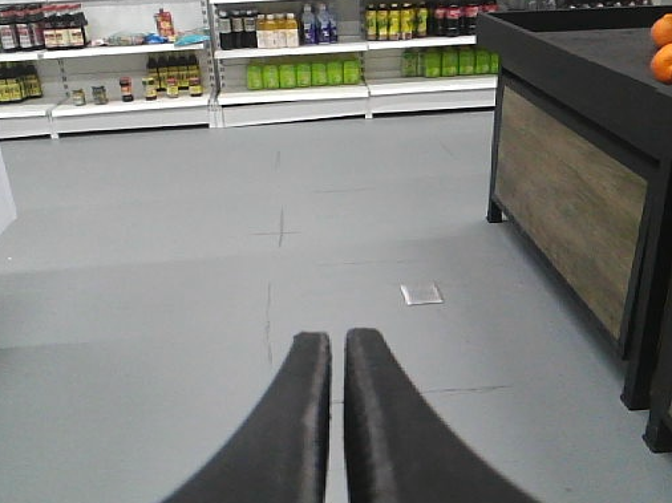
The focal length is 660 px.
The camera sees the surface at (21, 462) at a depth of 1.48 meters.
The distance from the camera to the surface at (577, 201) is 1.69 meters.
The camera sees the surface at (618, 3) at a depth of 3.89 meters.
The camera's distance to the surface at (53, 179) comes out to 3.17 meters.
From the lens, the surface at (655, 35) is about 1.83 meters away.
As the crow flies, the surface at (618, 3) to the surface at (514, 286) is 2.69 meters.
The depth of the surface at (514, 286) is 2.05 meters.
